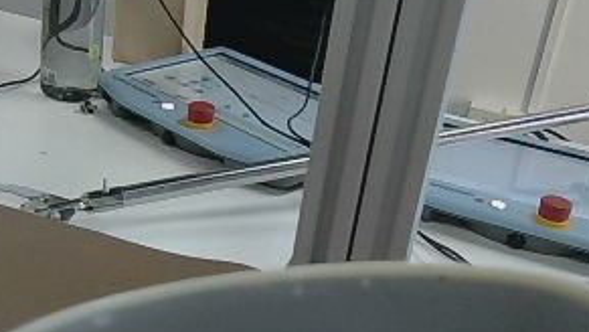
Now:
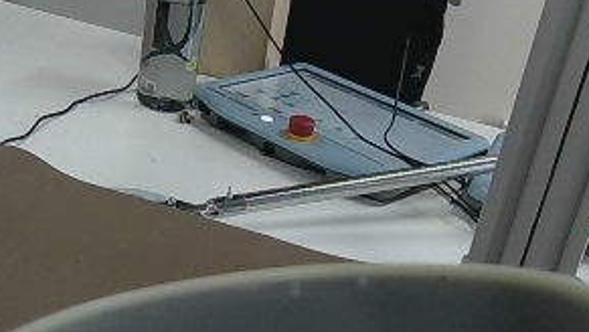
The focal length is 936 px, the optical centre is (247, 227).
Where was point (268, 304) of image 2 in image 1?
moved
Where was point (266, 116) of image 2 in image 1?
[167, 103]
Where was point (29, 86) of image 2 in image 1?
out of view
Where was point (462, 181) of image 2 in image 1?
hidden
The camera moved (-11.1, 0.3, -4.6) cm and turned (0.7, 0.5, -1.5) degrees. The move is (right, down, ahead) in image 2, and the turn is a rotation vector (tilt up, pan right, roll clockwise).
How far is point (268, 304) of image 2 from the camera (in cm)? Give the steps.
Same point in image 1: it moved, so can't triangulate
Depth ≈ 17.0 cm
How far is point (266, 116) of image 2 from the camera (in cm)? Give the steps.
Same point in image 1: (167, 103)
Lens distortion: small
Corrected for the turn = (167, 103) rotated by (-0.7, -0.5, 1.5) degrees = (162, 112)
Shift in x = 162 - 266 = -104 px
Pixels from centre = 162 - 247 = -85 px
Depth = (focal length × move right - pixels from centre × move ahead) / shift = (936 × (-11.1) - (-85) × (-4.6)) / (-104) = (-10389.6 - 391) / (-104) = -10780.6 / (-104) = 103.7 cm
